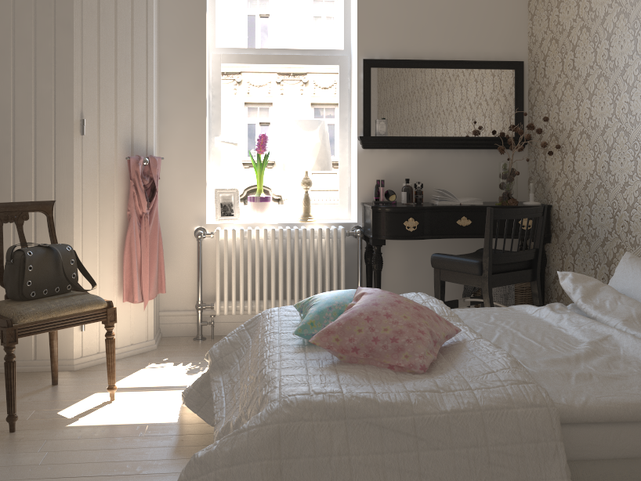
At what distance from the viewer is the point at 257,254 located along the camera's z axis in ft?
13.8

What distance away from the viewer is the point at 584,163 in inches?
148

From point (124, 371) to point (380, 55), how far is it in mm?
2411

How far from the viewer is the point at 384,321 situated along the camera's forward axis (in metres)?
2.04

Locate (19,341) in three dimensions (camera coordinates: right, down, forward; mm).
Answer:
(-1556, 516, 3626)

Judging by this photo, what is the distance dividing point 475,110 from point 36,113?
2.64 meters

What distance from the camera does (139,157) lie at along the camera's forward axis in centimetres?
380

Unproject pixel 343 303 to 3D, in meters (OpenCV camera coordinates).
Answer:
(0.08, 0.20, 2.32)

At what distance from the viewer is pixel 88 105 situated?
3.59 meters

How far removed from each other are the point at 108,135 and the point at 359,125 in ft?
5.09

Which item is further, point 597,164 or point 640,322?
point 597,164

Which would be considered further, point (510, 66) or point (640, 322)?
point (510, 66)

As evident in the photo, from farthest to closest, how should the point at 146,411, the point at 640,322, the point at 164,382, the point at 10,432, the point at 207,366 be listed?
1. the point at 207,366
2. the point at 164,382
3. the point at 146,411
4. the point at 10,432
5. the point at 640,322

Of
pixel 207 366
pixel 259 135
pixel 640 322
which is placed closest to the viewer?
pixel 640 322

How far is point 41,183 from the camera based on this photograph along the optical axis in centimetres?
354

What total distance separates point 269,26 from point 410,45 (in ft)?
3.12

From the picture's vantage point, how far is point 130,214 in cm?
379

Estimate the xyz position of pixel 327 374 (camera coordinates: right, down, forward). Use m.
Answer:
(0.02, 0.36, 1.94)

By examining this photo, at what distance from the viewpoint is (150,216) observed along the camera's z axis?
12.9 ft

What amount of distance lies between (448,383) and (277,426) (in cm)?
45

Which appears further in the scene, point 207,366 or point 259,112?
point 259,112

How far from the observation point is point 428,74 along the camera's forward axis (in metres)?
4.36

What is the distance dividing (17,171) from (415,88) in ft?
7.90
